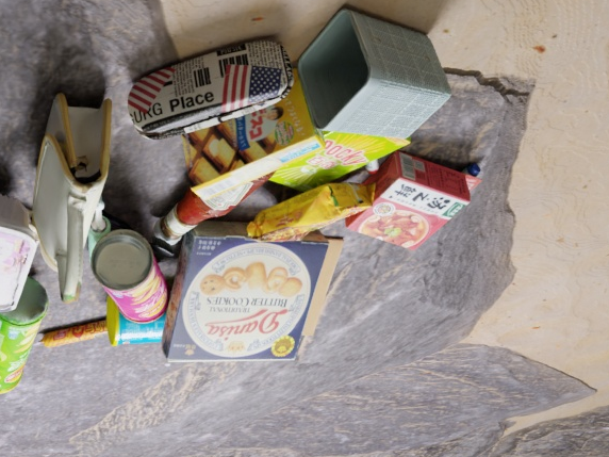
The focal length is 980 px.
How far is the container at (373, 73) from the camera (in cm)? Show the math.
Endpoints: (297, 72), (444, 72)
Physical size ≈ 14.1 cm
Size in pixels = 444 − 297 = 147 px
Depth = focal length × physical size / size in pixels = 980 × 14.1 / 147 = 94.0 cm
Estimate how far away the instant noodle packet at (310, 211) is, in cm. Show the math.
Endpoints: (251, 237), (372, 184)
Physical size ≈ 15.3 cm
Size in pixels = √((372 − 251)² + (237 − 184)²) = 132 px
Depth = focal length × physical size / size in pixels = 980 × 15.3 / 132 = 113.6 cm
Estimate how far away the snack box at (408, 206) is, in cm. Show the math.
Endpoints: (370, 177), (463, 209)
Physical size ≈ 11.8 cm
Size in pixels = √((463 − 370)² + (209 − 177)²) = 98 px
Depth = focal length × physical size / size in pixels = 980 × 11.8 / 98 = 118.0 cm
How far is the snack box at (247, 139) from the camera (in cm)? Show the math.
Endpoints: (188, 177), (308, 110)
Physical size ≈ 13.7 cm
Size in pixels = √((308 − 188)² + (177 − 110)²) = 137 px
Depth = focal length × physical size / size in pixels = 980 × 13.7 / 137 = 98.0 cm
